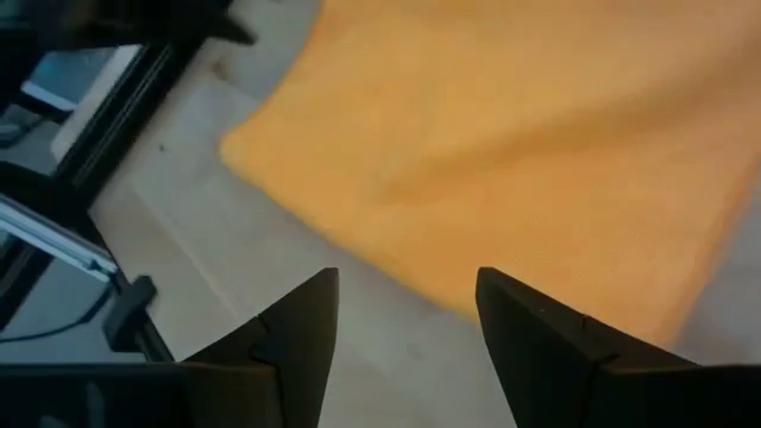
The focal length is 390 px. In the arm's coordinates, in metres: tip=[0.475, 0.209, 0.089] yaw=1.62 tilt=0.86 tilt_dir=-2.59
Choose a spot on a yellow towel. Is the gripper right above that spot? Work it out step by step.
Yellow towel: pixel (519, 136)
Spot straight below the gripper: (496, 315)
Offset right in the picture: about 0.024 m
Offset up in the picture: about 0.091 m
Picture right, in the arm's axes = (cos(yaw), sin(yaw)) = (cos(1.62), sin(1.62)) = (-0.049, 0.999)
Picture up, in the arm's axes = (-sin(yaw), cos(yaw)) = (-0.999, -0.049)
Move = offset right * picture right + offset up * picture up = 0.024 * (-0.049, 0.999) + 0.091 * (-0.999, -0.049) = (-0.092, 0.020) m
New position = tip + move = (0.475, 0.209) + (-0.092, 0.020) = (0.383, 0.229) m
Length of the move = sqrt((-0.092)^2 + 0.020^2) = 0.094 m
Lined up (within 0.02 m)? 0.094 >= 0.02, so no
